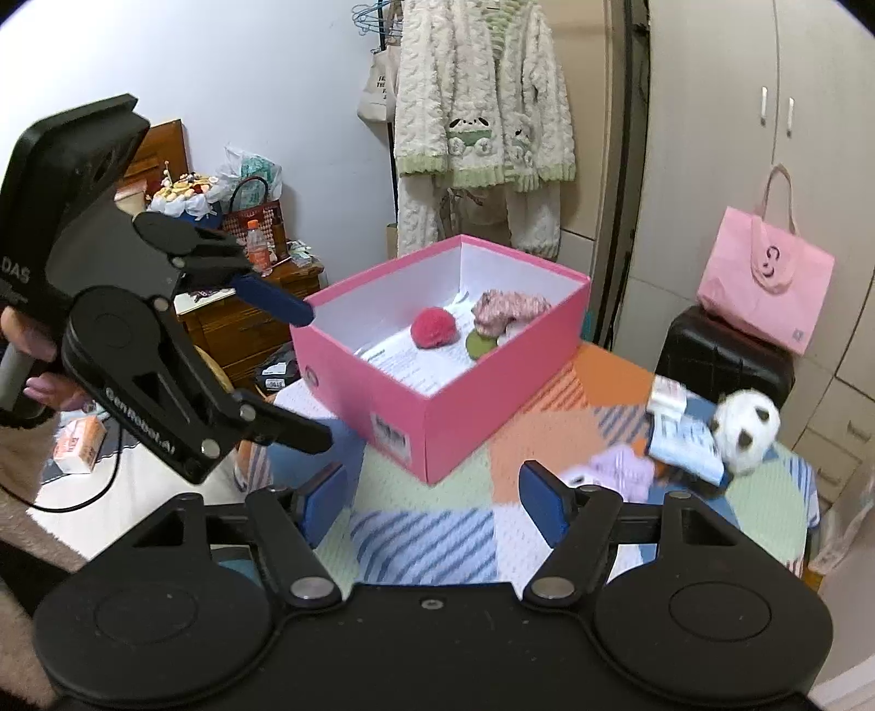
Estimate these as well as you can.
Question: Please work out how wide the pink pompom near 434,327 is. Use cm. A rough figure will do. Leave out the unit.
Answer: 6

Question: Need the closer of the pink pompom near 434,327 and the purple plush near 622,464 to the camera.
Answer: purple plush

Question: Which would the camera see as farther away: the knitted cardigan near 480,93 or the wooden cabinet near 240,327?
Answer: wooden cabinet

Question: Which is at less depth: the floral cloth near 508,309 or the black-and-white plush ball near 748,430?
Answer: black-and-white plush ball

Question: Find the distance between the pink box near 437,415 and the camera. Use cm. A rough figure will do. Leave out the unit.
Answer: 31

